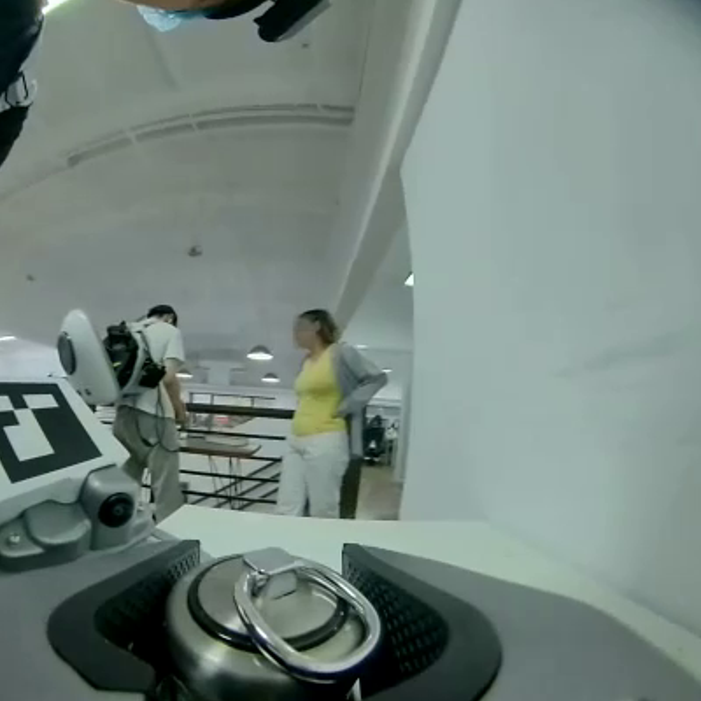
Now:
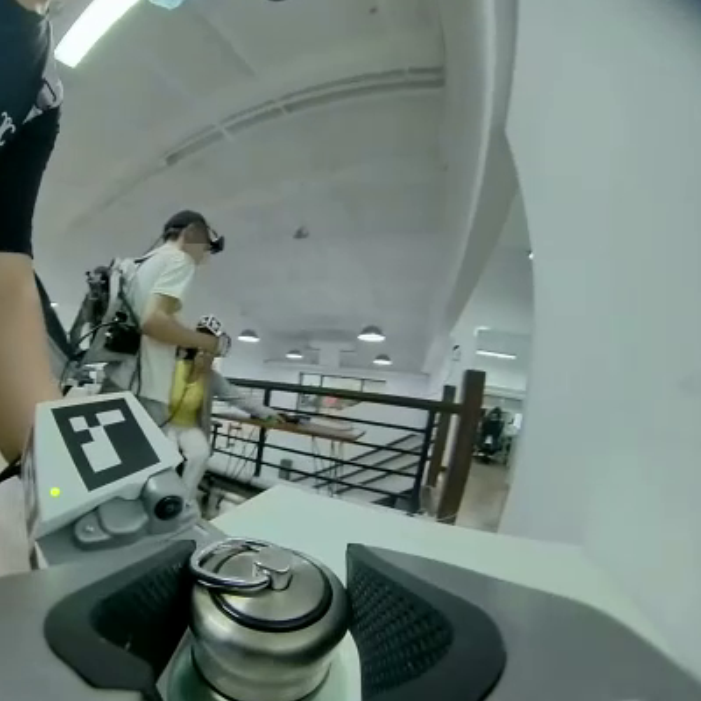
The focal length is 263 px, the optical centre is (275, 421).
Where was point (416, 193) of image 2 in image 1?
[308, 222]
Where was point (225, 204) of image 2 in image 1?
[121, 214]
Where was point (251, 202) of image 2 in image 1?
[148, 215]
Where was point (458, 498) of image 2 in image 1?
[354, 499]
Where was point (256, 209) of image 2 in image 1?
[152, 222]
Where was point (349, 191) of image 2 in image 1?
[246, 214]
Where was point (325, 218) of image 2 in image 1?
[219, 238]
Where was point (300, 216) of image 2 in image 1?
[196, 234]
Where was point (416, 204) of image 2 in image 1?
[307, 232]
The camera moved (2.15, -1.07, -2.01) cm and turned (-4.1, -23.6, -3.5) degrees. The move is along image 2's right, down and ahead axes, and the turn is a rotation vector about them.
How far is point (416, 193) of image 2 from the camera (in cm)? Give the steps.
In image 1: (308, 222)
Lens distortion: too large to triangulate
Depth ≈ 222.3 cm
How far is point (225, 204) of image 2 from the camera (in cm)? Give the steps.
In image 1: (121, 214)
Lens distortion: too large to triangulate
Depth ≈ 293.3 cm
